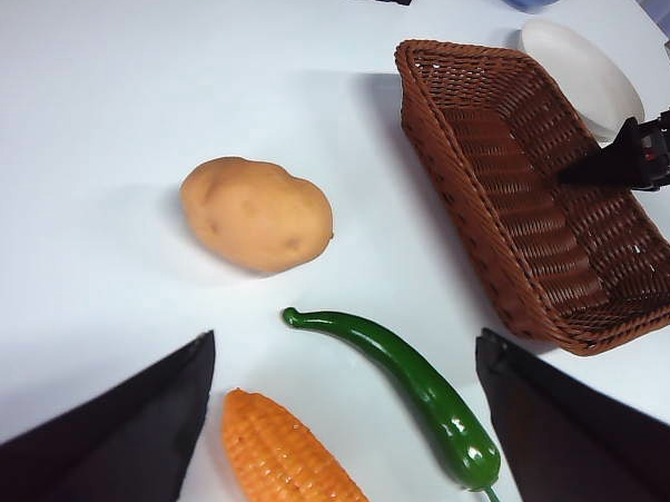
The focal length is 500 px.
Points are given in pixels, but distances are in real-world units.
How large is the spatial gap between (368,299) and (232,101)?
0.642 ft

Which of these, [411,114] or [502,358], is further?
[411,114]

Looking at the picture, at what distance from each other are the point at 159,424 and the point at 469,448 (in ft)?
0.77

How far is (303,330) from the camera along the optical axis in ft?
1.08

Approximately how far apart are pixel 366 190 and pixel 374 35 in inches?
8.69

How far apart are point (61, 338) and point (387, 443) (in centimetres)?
19.6

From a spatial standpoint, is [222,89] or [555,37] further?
[555,37]

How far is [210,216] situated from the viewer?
0.29m

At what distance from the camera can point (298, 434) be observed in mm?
242

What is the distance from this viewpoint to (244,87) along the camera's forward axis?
42.4cm

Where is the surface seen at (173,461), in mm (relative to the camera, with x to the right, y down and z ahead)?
(-34, 44, 107)

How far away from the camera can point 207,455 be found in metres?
0.27

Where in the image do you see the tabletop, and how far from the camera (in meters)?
(92, 145), 0.342 meters

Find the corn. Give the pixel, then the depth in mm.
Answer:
[288,462], 232 mm

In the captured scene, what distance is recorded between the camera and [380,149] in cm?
45.3

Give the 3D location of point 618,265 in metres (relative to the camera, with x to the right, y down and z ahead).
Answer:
(0.240, 0.012, 0.426)

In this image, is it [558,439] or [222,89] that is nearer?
[558,439]

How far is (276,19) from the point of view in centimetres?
48.7

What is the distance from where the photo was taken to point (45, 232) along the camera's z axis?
30.1 cm
